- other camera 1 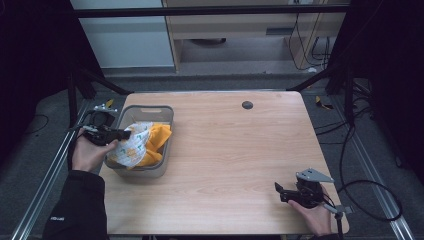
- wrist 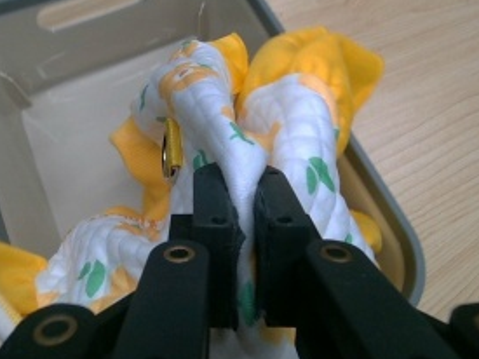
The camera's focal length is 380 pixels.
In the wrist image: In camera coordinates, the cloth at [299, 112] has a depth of 12.0 cm.
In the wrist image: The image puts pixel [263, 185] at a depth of 9.4 cm.
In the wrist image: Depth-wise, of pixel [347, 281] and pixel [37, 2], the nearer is pixel [347, 281].
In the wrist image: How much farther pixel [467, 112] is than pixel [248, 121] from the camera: 20.5 cm.
